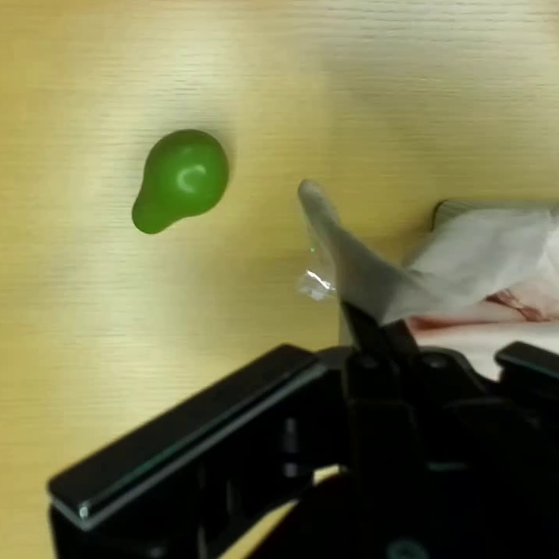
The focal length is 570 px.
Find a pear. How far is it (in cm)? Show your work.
Position in the image: (184, 177)
Edges: (171, 226), (198, 129)
Size in pixels = √((198 - 171)² + (226 - 129)²) = 101 px
True size ≈ 7.8 cm
Distance from the camera = focal length × true size / size in pixels = 570 × 7.8 / 101 = 44.0 cm
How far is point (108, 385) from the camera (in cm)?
52.6
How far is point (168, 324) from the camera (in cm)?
51.6
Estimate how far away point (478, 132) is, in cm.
49.6
